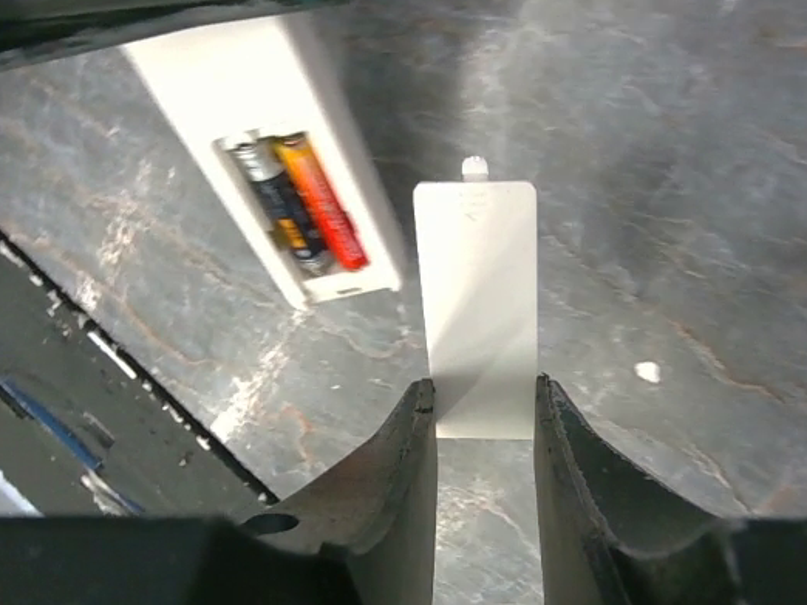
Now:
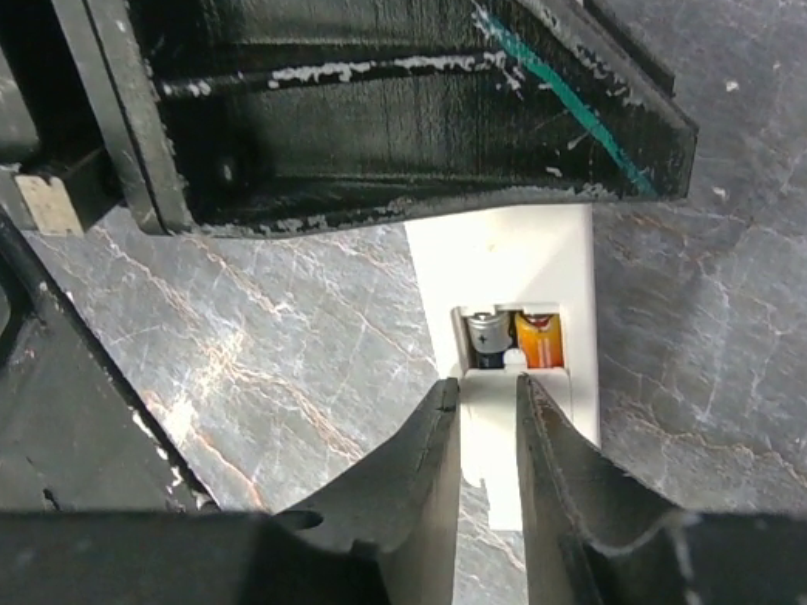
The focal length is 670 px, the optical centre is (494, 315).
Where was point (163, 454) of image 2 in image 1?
[36, 280]
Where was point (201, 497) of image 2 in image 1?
[81, 317]
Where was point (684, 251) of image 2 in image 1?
[465, 54]
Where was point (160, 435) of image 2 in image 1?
[29, 264]
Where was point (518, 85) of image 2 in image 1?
out of view
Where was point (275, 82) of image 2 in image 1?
out of view
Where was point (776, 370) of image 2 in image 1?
[548, 163]
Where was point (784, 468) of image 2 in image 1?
[558, 248]
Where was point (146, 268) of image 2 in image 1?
out of view
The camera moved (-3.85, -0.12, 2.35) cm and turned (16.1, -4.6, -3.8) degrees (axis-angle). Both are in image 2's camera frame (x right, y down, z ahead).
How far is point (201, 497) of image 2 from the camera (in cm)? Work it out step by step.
In image 1: (81, 317)
Lens distortion: small
With the camera's turn undone = (81, 317) rotated by (-16.1, 4.6, 3.8) degrees = (134, 480)
Shift in x = 134 - 201 = -67 px
Pixels from centre = 134 - 494 = -360 px
Depth = (focal length · move right - pixels from centre · move ahead) / shift = (670 · (-3.85) - (-360) · 2.35) / (-67) = (-2579.5 - (-846)) / (-67) = -1733.5 / (-67) = 25.9 cm
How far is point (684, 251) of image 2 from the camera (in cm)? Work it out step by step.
In image 1: (465, 54)
Lens distortion: small
With the camera's turn undone = (465, 54) rotated by (-16.1, 4.6, 3.8) degrees = (530, 255)
Shift in x = 530 - 684 = -154 px
Pixels from centre = 530 - 494 = 36 px
Depth = (focal length · move right - pixels from centre · move ahead) / shift = (670 · (-3.85) - 36 · 2.35) / (-154) = (-2579.5 - 84.6) / (-154) = -2664.1 / (-154) = 17.3 cm
